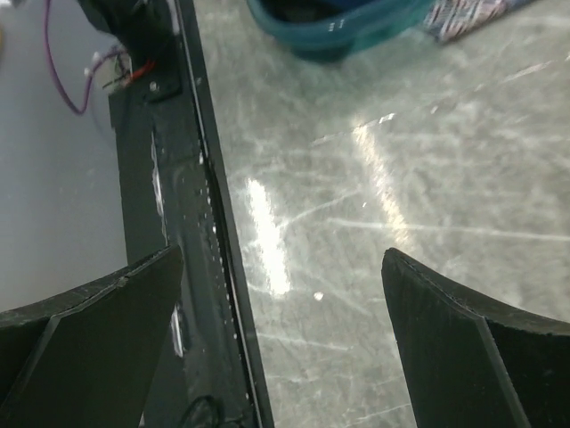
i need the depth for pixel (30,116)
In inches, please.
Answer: Its depth is about 21.5 in.
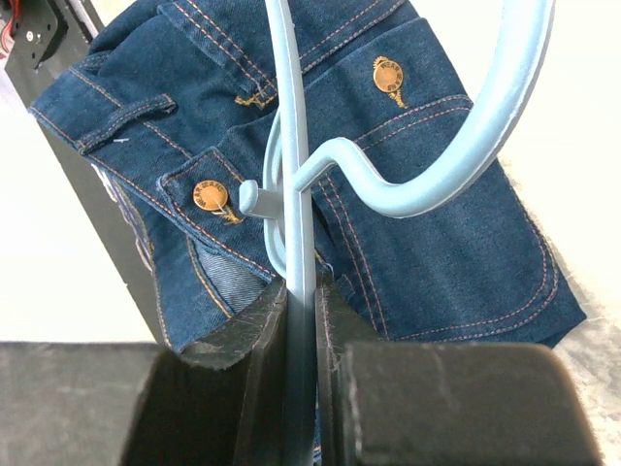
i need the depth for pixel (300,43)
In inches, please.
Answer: Its depth is about 8.6 in.
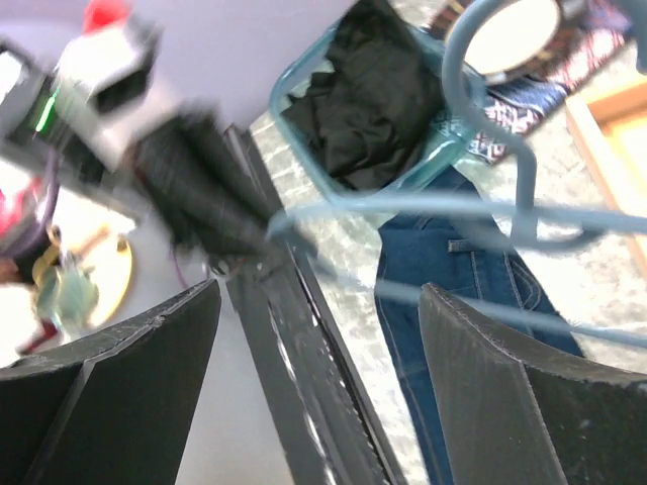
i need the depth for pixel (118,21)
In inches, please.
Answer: Its depth is about 8.7 in.
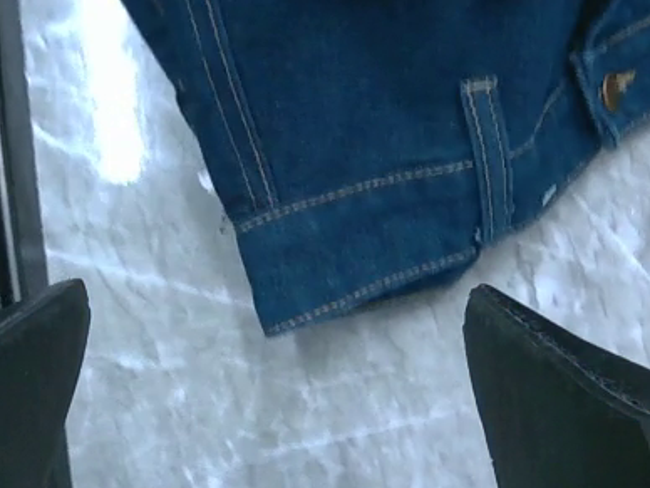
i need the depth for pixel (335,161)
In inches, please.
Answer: Its depth is about 8.7 in.
